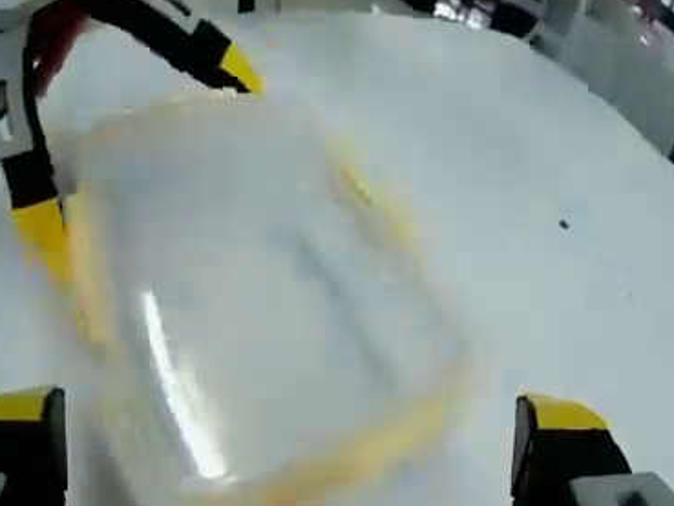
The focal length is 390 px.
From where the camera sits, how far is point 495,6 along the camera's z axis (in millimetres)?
3146

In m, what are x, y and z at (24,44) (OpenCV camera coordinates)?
(-0.125, -0.086, 0.103)

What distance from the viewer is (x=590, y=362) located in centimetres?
21.2

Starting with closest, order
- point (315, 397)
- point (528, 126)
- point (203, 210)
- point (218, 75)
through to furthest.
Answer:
point (315, 397), point (218, 75), point (203, 210), point (528, 126)

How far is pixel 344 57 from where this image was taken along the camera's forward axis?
16.94 inches

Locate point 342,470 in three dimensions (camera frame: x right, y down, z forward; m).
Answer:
(0.005, 0.093, 0.148)

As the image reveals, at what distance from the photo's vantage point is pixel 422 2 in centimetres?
346.7

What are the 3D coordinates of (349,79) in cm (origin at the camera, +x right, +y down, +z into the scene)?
(1.8, -18.6, 38.8)

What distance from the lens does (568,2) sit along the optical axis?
4.707ft

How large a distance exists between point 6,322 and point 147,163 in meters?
0.145

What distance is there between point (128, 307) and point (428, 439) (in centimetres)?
15.9

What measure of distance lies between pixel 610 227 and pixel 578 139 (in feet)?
0.627

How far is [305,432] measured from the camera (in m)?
0.156

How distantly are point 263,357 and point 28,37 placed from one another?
18.0 cm

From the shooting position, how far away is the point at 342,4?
300.3cm

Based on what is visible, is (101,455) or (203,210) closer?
(101,455)

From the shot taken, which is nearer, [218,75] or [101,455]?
[101,455]

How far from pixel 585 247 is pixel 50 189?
0.375 metres

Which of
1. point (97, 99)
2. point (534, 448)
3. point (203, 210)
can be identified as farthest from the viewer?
point (97, 99)

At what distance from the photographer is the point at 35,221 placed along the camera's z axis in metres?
0.122

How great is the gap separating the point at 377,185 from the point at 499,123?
0.751 ft

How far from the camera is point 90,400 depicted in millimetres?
138

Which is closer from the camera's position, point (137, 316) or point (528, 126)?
point (137, 316)
